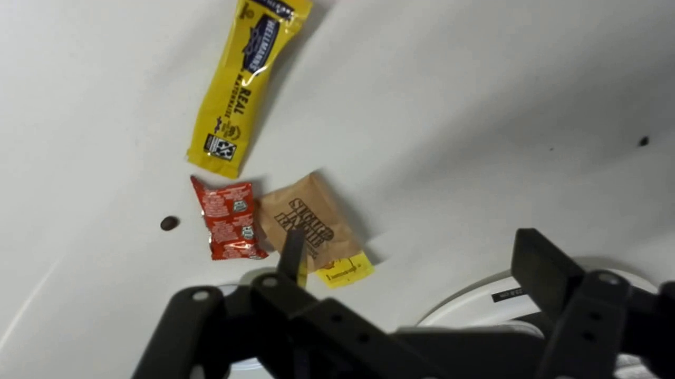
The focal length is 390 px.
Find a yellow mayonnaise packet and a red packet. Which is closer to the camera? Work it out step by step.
Yellow mayonnaise packet: pixel (237, 87), depth ≈ 18.2 cm
Red packet: pixel (232, 226), depth ≈ 23.6 cm
Comparison: 18.2 < 23.6
Closer: yellow mayonnaise packet
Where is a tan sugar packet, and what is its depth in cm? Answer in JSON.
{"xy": [306, 216], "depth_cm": 22.9}
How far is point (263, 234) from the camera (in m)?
0.249
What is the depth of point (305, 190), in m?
0.222
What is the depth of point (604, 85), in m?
0.201
